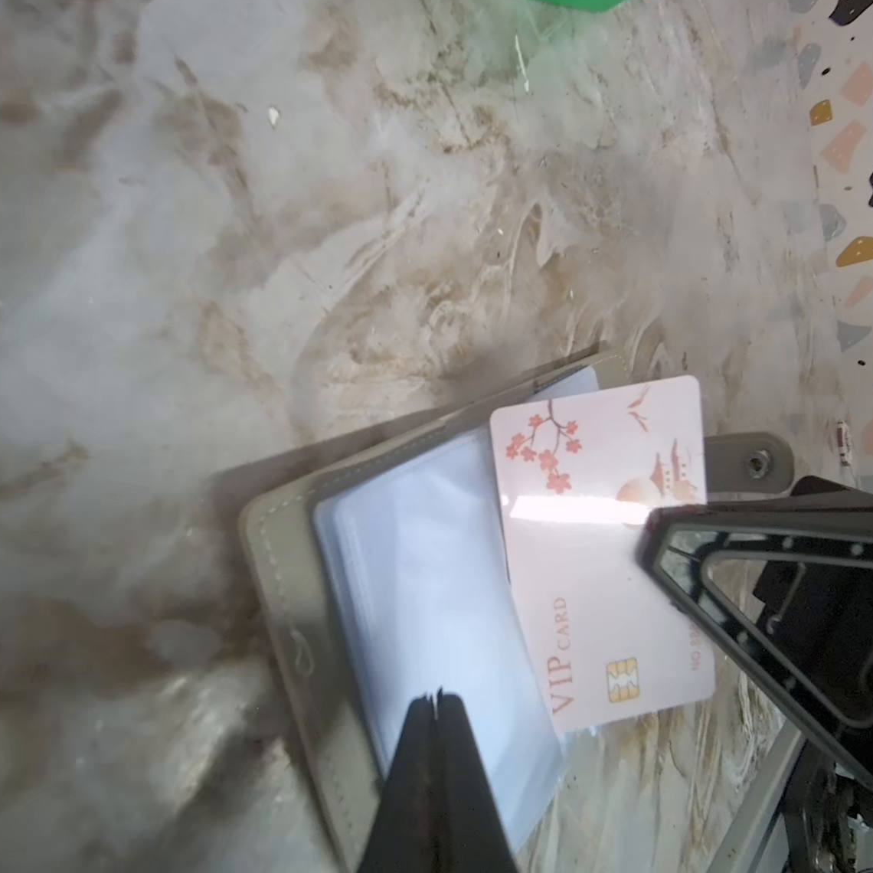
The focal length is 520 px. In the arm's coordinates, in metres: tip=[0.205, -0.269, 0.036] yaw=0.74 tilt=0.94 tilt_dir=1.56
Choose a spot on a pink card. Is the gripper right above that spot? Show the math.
Pink card: at (599, 456)
Spot straight below the gripper: (366, 709)
Error right in the picture: about 0.051 m
Error up in the picture: about 0.051 m
Picture right, in the arm's axes = (cos(yaw), sin(yaw)) = (cos(0.74), sin(0.74)) = (0.738, 0.674)
Picture up, in the arm's axes = (-sin(yaw), cos(yaw)) = (-0.674, 0.738)
Move = error right * picture right + error up * picture up = 0.051 * (0.738, 0.674) + 0.051 * (-0.674, 0.738) = (0.003, 0.072) m
Goal = tip + move = (0.205, -0.269) + (0.003, 0.072) = (0.208, -0.197) m
Distance to move = sqrt(0.003^2 + 0.072^2) = 0.072 m
Lined up (within 0.02 m)? 0.072 >= 0.02, so no
